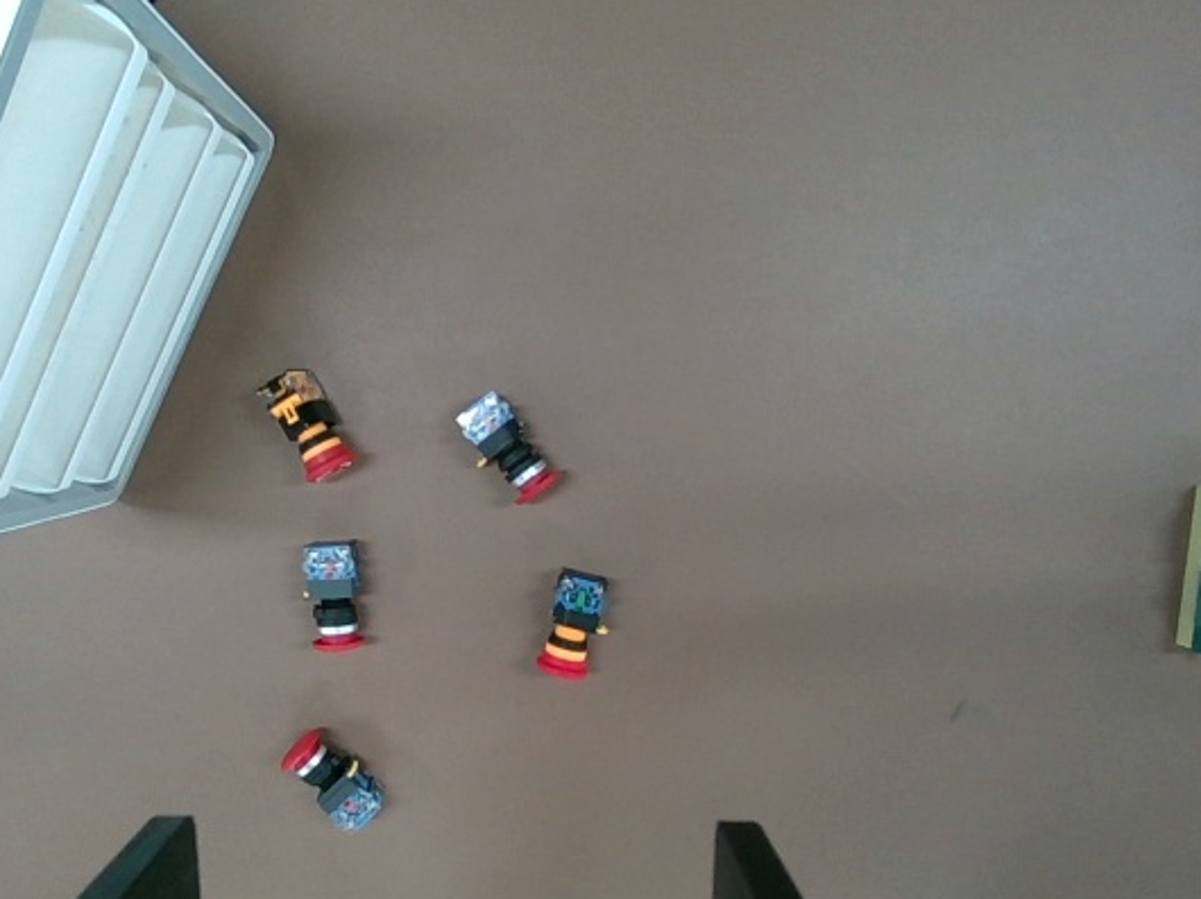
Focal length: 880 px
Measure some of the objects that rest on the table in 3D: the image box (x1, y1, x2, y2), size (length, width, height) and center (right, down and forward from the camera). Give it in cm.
small toy figure: [258, 369, 356, 482], [7.7, 3.7, 3.1], [-20.4, -1.9, 61.2] cm
small toy figure: [301, 541, 365, 652], [7.9, 3.9, 2.4], [-19.4, 10.6, 62.4] cm

